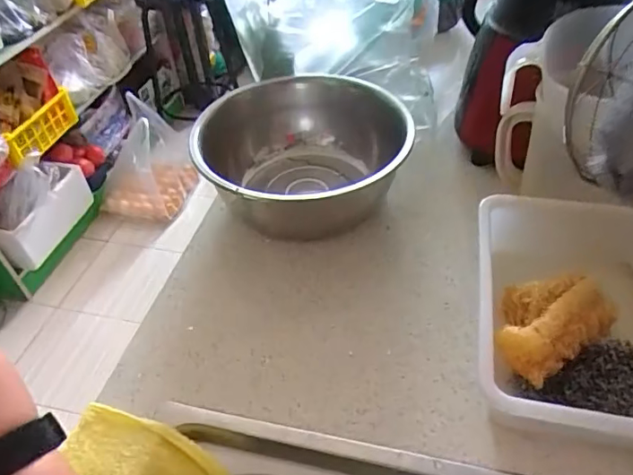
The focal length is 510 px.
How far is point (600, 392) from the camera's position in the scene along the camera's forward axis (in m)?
0.438

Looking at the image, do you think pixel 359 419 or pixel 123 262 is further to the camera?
pixel 123 262

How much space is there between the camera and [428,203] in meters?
0.696

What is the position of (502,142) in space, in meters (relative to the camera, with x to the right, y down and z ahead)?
(0.225, -0.114, 0.612)

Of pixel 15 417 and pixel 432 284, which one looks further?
pixel 432 284

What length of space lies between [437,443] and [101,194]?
1.681 metres

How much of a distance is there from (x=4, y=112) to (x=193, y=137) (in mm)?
1117

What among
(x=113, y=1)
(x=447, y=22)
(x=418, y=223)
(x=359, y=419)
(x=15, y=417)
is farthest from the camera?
(x=113, y=1)

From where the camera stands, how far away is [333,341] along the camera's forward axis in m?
0.524

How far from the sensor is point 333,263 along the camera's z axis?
0.598 m

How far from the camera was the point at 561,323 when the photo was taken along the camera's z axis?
0.453 m

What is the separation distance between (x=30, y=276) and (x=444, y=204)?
1347mm

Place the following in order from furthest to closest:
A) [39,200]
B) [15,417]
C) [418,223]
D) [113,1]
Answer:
[113,1]
[39,200]
[418,223]
[15,417]

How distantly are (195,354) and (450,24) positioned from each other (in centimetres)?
75.8

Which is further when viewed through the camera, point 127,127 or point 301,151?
point 127,127

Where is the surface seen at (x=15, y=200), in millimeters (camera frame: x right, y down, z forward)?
(-852, -105, 1434)

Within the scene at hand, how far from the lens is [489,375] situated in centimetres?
39.9

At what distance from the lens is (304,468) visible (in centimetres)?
44.4

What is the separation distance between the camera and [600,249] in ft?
1.849

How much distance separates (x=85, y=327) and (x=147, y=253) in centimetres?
31.7

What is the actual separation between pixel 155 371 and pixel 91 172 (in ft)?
4.764

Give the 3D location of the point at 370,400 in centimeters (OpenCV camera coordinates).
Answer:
(5.1, 15.4, 48.0)

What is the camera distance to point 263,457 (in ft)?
1.484
